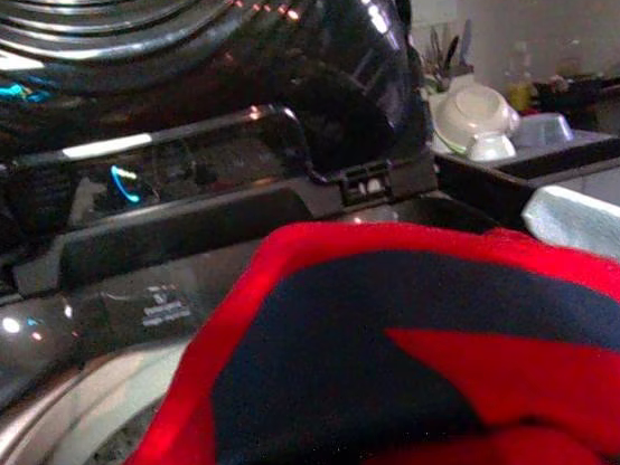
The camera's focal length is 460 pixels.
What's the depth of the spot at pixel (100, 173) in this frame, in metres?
0.385 metres

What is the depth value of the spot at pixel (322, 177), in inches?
16.6 inches

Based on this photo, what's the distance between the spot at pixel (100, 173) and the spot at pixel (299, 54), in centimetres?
20.1 centimetres

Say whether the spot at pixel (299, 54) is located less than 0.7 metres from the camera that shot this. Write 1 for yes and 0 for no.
1

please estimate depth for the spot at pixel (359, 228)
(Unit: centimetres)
9.4 centimetres

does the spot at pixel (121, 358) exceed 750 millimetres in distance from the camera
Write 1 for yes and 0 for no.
0

